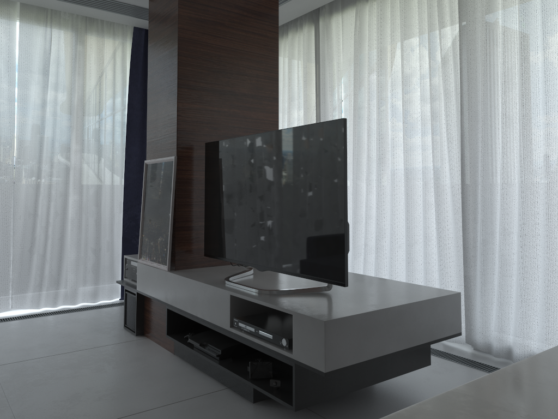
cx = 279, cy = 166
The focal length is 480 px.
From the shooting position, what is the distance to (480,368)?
2.68m

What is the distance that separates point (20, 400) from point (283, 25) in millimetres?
3708

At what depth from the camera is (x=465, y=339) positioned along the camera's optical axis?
302 centimetres

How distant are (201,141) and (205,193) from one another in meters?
0.35

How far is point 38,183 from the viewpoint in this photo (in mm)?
3999

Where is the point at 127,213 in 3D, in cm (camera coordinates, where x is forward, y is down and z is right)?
(448, 44, -141)

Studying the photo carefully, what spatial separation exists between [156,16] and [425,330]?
261 cm

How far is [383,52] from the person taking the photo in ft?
11.9

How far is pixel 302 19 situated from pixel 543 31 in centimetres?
229

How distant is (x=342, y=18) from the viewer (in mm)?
4016

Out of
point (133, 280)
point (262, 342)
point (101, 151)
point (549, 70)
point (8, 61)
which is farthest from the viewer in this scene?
point (101, 151)

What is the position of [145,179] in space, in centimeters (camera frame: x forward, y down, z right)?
(335, 9, -93)

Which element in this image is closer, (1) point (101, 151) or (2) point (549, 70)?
(2) point (549, 70)

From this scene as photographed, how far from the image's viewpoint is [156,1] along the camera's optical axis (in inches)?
131

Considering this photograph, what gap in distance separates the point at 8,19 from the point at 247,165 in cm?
274

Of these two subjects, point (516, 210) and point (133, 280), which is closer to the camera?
point (516, 210)

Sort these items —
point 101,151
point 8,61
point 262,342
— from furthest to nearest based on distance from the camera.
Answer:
point 101,151
point 8,61
point 262,342

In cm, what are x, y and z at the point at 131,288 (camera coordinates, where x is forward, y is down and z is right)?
(338, 86, -104)

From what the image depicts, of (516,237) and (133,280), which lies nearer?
(516,237)

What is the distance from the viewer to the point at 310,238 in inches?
85.5

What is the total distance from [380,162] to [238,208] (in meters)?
1.37

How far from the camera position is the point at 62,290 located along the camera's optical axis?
4130 mm

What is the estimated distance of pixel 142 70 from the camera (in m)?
4.64
